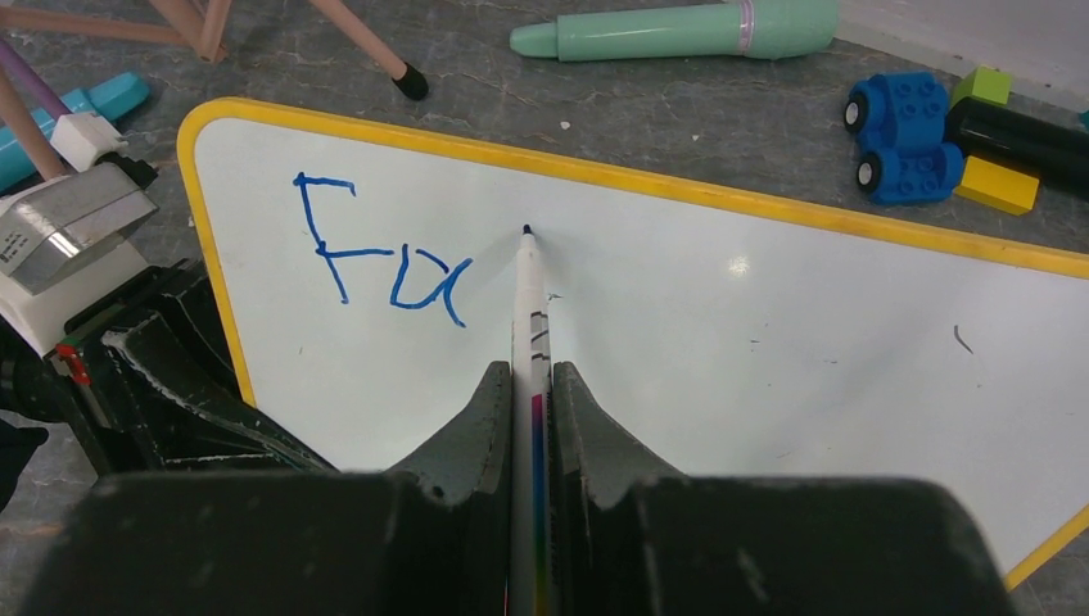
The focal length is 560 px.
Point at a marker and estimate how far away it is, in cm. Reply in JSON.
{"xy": [758, 28], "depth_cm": 39.3}
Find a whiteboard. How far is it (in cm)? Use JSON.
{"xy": [799, 347], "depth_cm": 18.7}
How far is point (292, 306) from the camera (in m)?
0.22
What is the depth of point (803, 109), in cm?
41.7
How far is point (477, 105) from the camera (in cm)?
42.4
